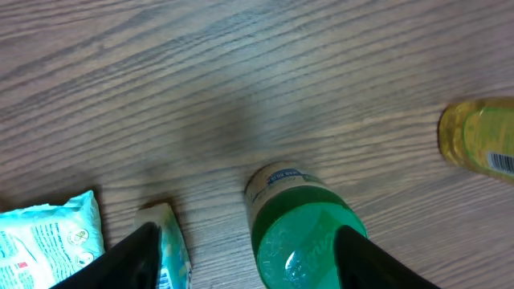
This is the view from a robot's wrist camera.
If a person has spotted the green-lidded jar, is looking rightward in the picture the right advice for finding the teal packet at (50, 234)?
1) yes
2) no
2
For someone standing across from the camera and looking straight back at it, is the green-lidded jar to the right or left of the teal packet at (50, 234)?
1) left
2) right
1
